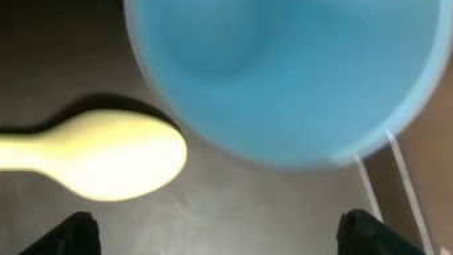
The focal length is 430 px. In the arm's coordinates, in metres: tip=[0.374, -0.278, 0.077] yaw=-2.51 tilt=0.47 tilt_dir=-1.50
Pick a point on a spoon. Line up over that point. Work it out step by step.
Spoon: at (111, 153)
Going straight down, the gripper lands at: (163, 157)
Error right in the image ≈ -0.019 m
Error up in the image ≈ 0.003 m
Image right, in the arm's axes = (cos(yaw), sin(yaw)) = (cos(-2.51), sin(-2.51)) = (-0.807, -0.590)
Image up, in the arm's axes = (-sin(yaw), cos(yaw)) = (0.590, -0.807)
Move = error right × image right + error up × image up = -0.019 × (-0.807, -0.590) + 0.003 × (0.590, -0.807) = (0.017, 0.009) m
Target = tip + move = (0.374, -0.278) + (0.017, 0.009) = (0.391, -0.269) m
Distance to move = √(0.017² + 0.009²) = 0.019 m
Lined up before moving (within 0.02 m)? 0.019 < 0.02, so yes
